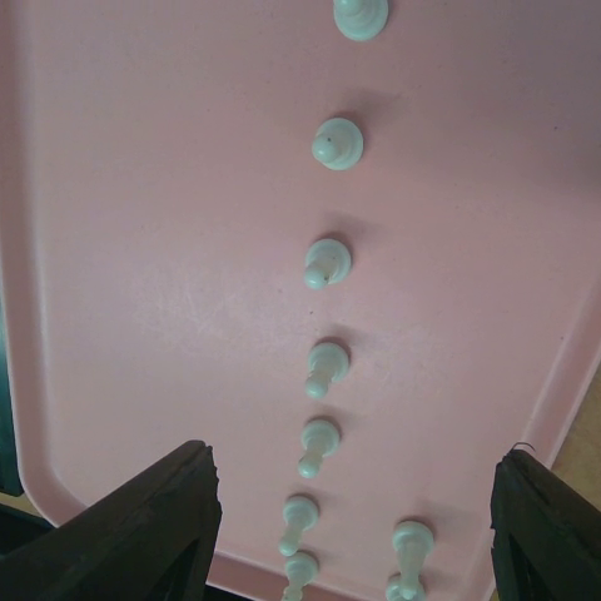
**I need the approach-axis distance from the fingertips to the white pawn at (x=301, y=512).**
It's 8.0 cm.

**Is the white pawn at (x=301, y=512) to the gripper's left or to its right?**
Left, judging by the image.

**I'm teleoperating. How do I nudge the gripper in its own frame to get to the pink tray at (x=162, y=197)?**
The hand-frame displacement from the fingertips to the pink tray at (x=162, y=197) is 7.2 cm left, 2.9 cm up and 10.3 cm forward.

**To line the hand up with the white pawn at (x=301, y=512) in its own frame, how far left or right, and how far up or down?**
Move the gripper 2.5 cm left and 10.4 cm down.

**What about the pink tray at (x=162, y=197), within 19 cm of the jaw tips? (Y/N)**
Y

